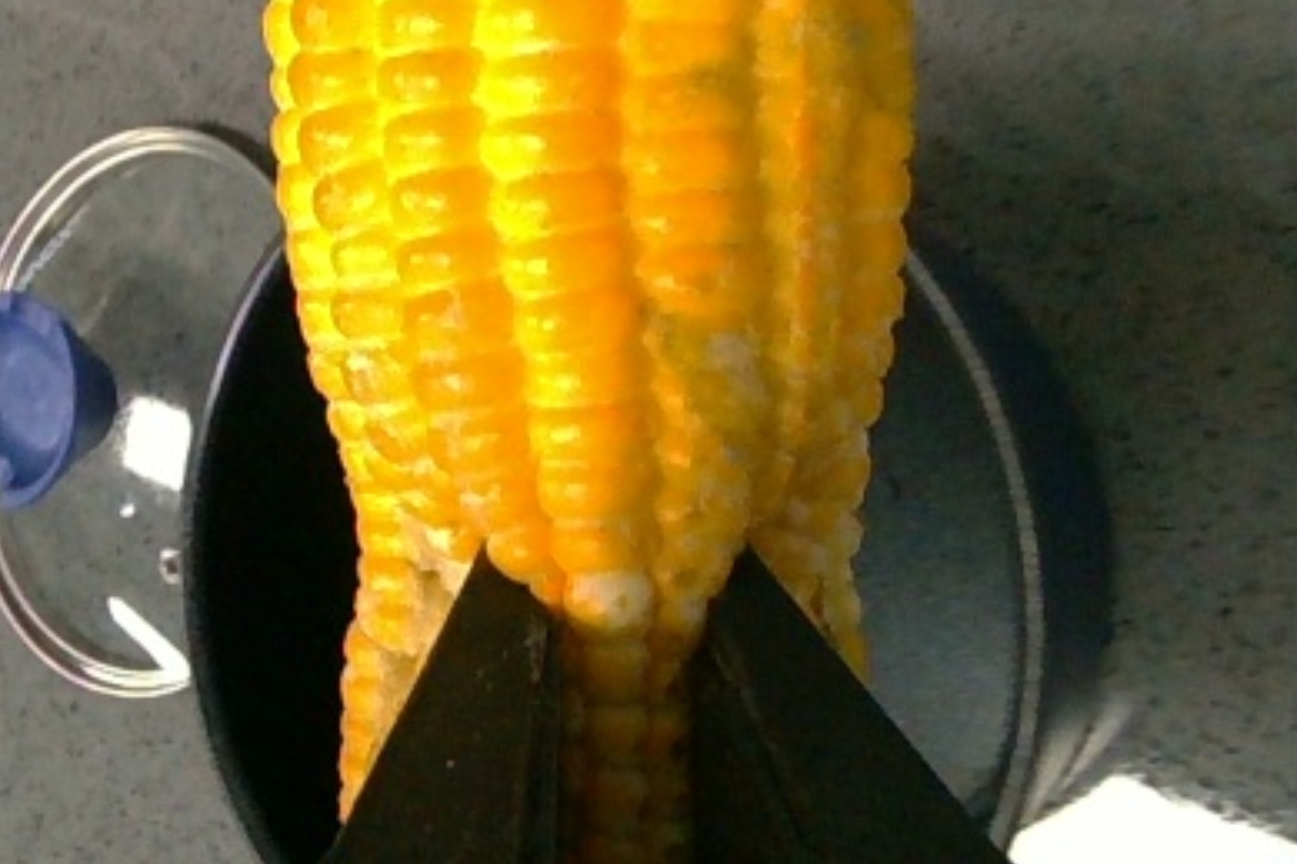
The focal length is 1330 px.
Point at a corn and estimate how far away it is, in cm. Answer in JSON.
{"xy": [588, 8], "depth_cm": 8.6}
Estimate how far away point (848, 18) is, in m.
0.090
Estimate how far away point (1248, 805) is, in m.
0.231
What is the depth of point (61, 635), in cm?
41.8
